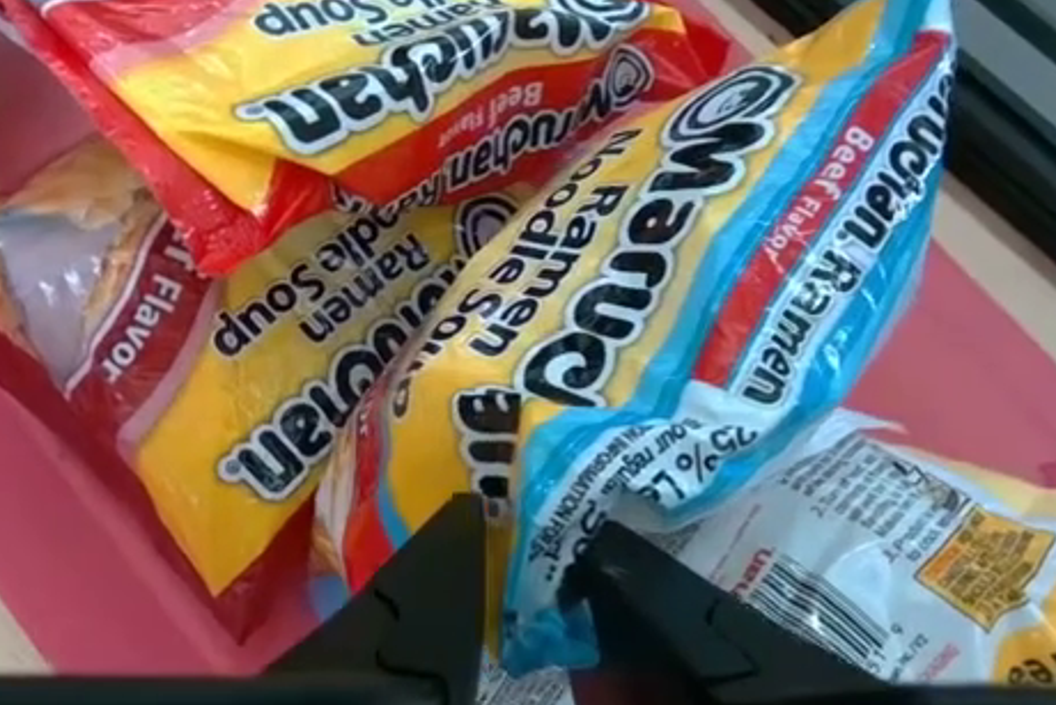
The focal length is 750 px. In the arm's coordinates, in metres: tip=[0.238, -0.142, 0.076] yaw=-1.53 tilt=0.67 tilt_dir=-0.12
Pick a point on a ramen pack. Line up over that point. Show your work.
Ramen pack: at (660, 324)
Spot straight below the gripper: (525, 527)
Error right in the image ≈ 0.015 m
Error up in the image ≈ 0.025 m
Image right, in the arm's axes = (cos(yaw), sin(yaw)) = (cos(-1.53), sin(-1.53)) = (0.041, -0.999)
Image up, in the arm's axes = (-sin(yaw), cos(yaw)) = (0.999, 0.041)
Move = error right × image right + error up × image up = 0.015 × (0.041, -0.999) + 0.025 × (0.999, 0.041) = (0.026, -0.014) m
New position = tip + move = (0.238, -0.142) + (0.026, -0.014) = (0.264, -0.156) m
Distance to move = √(0.026² + (-0.014)²) = 0.030 m
Lined up before the move (within 0.02 m)? 0.030 ≥ 0.02, so no
